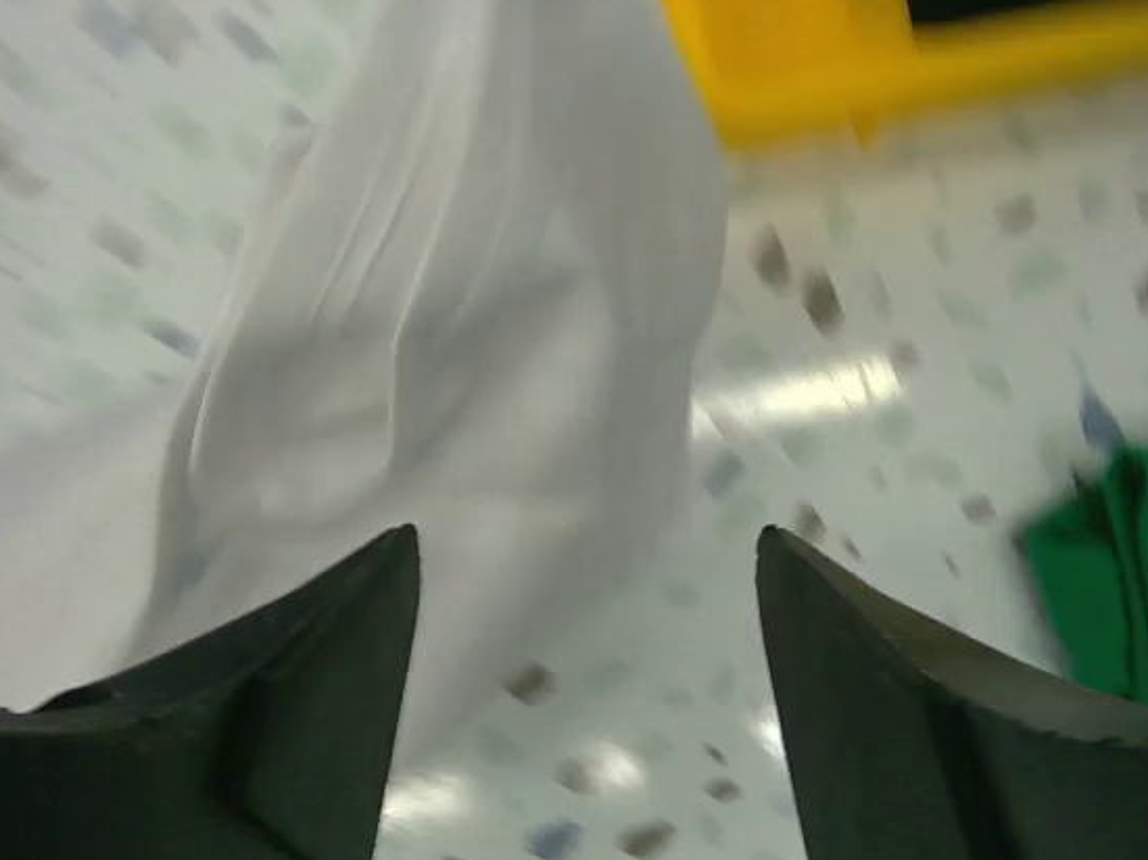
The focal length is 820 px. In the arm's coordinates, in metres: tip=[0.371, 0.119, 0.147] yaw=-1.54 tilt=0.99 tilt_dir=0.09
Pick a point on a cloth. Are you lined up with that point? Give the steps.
Cloth: pixel (1136, 562)
Spot straight below the gripper: (626, 547)
Offset right in the picture ≈ 0.159 m
Offset up in the picture ≈ -0.004 m
Picture right, in the arm's axes = (cos(yaw), sin(yaw)) = (cos(-1.54), sin(-1.54)) = (0.031, -1.000)
Picture up, in the arm's axes = (-sin(yaw), cos(yaw)) = (1.000, 0.031)
Move = offset right × picture right + offset up × picture up = 0.159 × (0.031, -1.000) + (-0.004) × (1.000, 0.031) = (0.001, -0.159) m
Goal = tip + move = (0.371, 0.119) + (0.001, -0.159) = (0.372, -0.040) m
Distance to move = √(0.001² + (-0.159)²) = 0.159 m
Lined up (within 0.02 m)? 0.159 ≥ 0.02, so no
